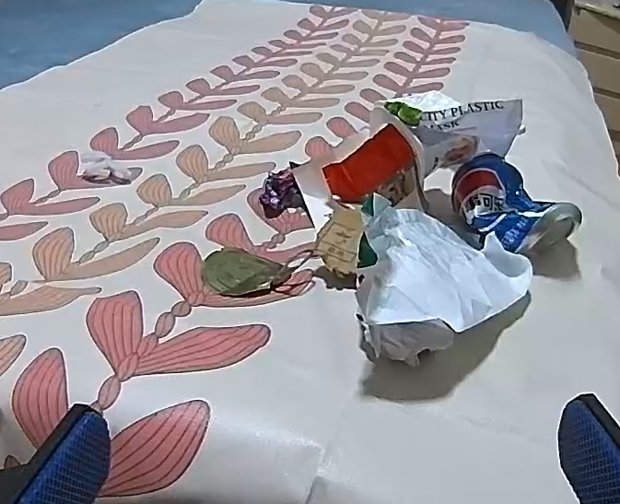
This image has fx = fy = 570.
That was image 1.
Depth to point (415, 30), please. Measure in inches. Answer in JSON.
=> {"answer_in": 41.0}
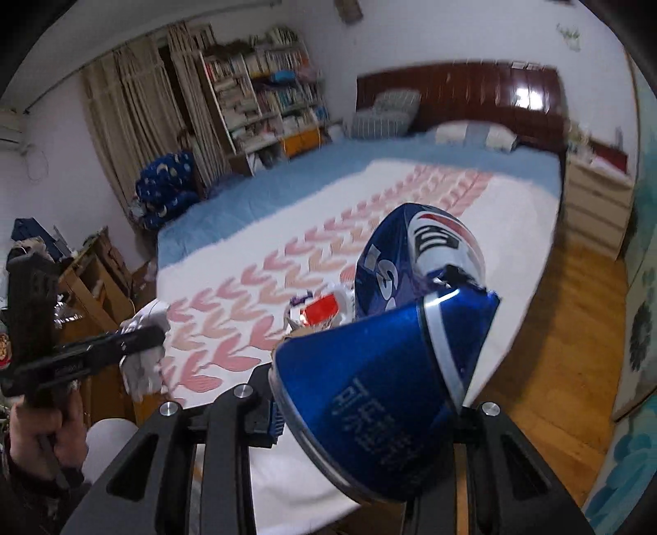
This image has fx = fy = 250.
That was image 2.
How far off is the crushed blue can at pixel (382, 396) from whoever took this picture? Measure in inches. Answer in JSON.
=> {"answer_in": 2.5}
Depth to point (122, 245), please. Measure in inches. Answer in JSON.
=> {"answer_in": 76.7}
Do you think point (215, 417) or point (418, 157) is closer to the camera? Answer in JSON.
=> {"answer": "point (215, 417)"}
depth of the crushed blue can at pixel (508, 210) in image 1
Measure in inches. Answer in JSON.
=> {"answer_in": 15.6}
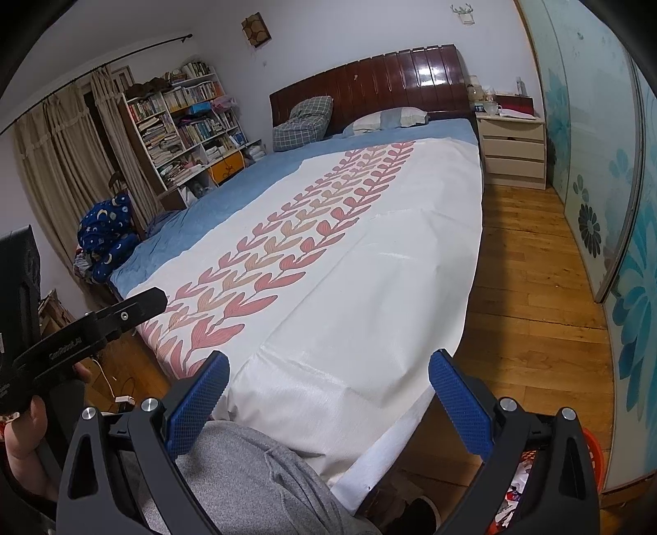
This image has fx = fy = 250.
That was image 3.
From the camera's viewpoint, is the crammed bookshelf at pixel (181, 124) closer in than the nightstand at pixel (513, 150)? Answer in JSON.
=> {"answer": false}
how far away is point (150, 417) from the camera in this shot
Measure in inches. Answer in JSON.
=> {"answer_in": 2.4}
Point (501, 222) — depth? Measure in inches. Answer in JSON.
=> {"answer_in": 44.6}
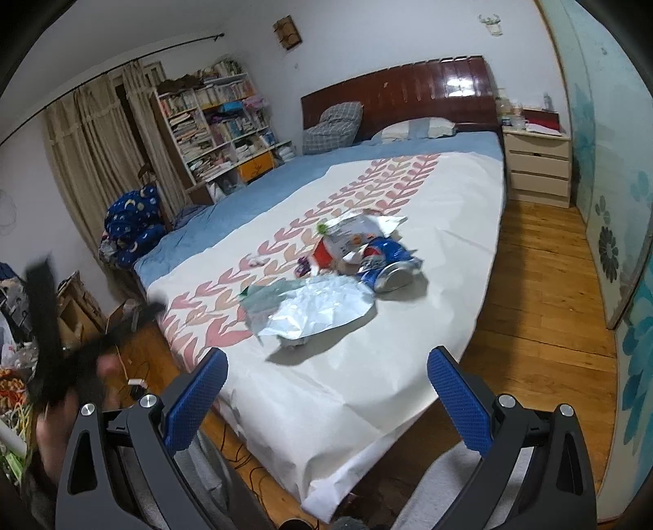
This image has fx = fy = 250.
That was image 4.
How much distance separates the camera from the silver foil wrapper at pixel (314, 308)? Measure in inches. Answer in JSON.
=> {"answer_in": 12.6}
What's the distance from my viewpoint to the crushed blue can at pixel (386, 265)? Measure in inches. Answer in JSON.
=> {"answer_in": 13.7}
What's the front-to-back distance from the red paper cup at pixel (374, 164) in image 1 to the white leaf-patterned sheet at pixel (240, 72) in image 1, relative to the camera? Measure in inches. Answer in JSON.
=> {"answer_in": 15.5}
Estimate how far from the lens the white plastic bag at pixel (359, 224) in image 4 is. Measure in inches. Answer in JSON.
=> {"answer_in": 14.3}
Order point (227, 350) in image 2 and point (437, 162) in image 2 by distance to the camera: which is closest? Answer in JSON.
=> {"answer": "point (227, 350) in image 2"}
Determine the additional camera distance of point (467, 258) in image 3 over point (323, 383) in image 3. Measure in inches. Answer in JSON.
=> {"answer_in": 4.6}
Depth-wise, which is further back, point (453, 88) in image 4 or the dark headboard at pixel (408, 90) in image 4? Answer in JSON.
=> {"answer": "dark headboard at pixel (408, 90) in image 4"}
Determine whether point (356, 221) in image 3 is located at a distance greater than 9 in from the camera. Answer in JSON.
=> {"answer": true}
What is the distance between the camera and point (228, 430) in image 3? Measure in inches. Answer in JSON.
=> {"answer_in": 6.9}
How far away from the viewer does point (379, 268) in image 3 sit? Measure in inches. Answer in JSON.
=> {"answer_in": 14.5}
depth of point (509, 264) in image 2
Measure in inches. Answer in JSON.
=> {"answer_in": 17.0}
